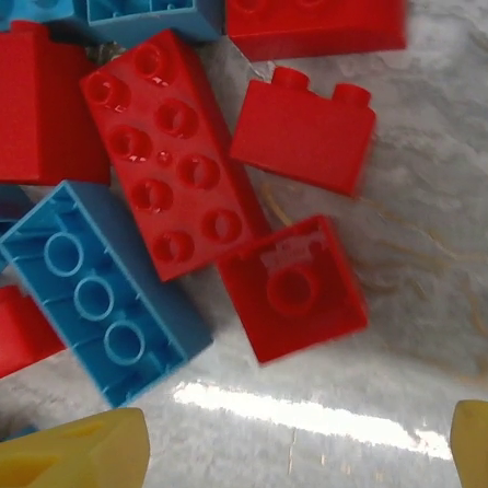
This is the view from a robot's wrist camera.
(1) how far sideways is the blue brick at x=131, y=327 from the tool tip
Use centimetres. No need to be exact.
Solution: Probably 5 centimetres left.
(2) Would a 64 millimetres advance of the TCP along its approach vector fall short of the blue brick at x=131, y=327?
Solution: No.
